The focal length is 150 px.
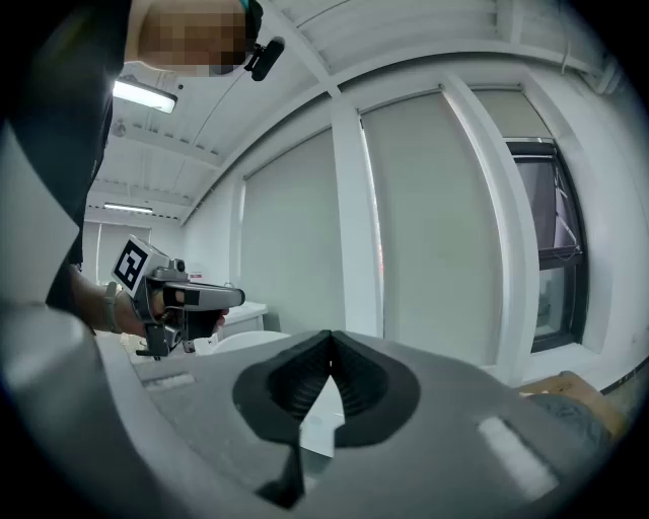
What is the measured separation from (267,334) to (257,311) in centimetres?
26.3

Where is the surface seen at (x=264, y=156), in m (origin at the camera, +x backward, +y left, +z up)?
(-1.772, 0.860, 1.350)

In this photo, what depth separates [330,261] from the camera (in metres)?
1.251

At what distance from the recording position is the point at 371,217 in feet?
3.146

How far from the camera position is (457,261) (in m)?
0.797

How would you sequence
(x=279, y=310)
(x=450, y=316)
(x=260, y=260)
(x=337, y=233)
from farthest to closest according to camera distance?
(x=260, y=260)
(x=279, y=310)
(x=337, y=233)
(x=450, y=316)

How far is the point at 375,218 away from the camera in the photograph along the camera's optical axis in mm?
1038

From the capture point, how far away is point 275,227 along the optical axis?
1.626m

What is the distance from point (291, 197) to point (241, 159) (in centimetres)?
130.9

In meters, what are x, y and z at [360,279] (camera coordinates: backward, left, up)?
(-0.933, -0.201, -0.140)

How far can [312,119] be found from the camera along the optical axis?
4.237 feet

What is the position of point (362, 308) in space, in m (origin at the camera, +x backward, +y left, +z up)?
(-0.915, -0.214, -0.323)

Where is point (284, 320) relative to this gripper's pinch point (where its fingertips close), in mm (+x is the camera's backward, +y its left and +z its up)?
(-1372, 440, -607)

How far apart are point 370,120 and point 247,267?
84.23 inches

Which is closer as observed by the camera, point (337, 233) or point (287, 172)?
point (337, 233)

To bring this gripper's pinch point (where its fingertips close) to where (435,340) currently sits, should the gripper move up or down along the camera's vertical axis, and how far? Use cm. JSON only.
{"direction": "down", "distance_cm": 49.9}

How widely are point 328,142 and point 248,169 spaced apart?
1367 mm

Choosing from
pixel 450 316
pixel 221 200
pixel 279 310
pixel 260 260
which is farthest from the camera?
pixel 221 200

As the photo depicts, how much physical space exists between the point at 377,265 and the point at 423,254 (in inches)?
12.25

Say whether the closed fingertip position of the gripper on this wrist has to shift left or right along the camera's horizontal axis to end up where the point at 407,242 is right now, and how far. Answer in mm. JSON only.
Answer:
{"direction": "right", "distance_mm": 538}

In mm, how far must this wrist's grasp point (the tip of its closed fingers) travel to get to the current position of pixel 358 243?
878

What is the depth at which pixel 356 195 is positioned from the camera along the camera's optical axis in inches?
38.45

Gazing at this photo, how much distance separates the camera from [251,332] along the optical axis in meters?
1.083

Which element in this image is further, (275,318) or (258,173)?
(258,173)

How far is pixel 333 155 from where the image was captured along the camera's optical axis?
130.2 cm

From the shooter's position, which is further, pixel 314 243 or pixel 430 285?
pixel 314 243

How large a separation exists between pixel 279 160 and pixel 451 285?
7.113 ft
